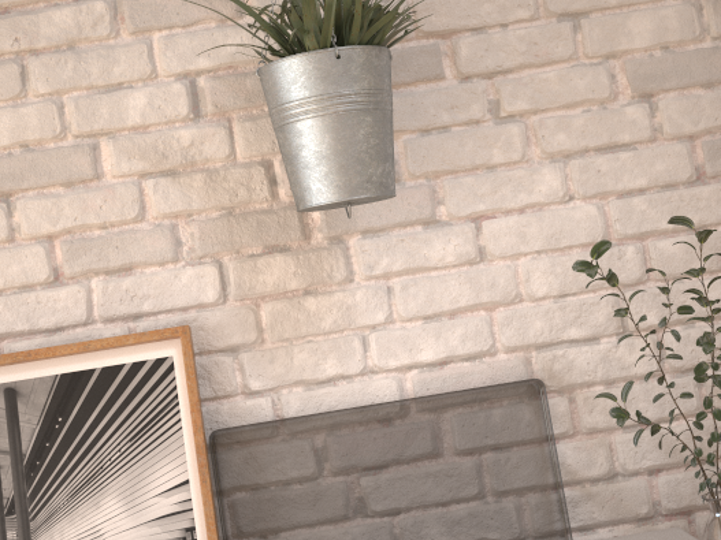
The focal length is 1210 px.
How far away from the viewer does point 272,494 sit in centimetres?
183

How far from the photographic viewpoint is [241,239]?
6.07 feet

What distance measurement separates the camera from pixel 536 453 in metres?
1.85

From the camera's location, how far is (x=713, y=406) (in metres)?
1.70

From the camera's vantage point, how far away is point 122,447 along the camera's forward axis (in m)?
1.78

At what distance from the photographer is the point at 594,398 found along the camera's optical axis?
1760 millimetres

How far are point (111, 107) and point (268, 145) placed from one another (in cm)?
25

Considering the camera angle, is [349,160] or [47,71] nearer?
[349,160]

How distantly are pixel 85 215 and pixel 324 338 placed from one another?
0.41 m

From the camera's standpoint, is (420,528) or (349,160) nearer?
(349,160)

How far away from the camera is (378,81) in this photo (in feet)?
5.35

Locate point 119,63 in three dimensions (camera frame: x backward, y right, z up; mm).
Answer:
(-1849, -370, 317)

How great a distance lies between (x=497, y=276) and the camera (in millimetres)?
1867

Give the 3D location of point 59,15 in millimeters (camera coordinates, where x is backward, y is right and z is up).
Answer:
(-1845, -462, 391)

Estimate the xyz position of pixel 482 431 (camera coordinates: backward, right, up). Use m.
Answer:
(-1.85, 0.18, -0.24)

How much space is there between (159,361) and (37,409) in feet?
0.63

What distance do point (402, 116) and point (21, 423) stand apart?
2.41 feet

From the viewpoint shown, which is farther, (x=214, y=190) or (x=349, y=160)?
(x=214, y=190)

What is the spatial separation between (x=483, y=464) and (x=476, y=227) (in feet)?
1.18

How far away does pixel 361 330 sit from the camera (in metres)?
1.86

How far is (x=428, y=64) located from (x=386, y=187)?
0.31 m
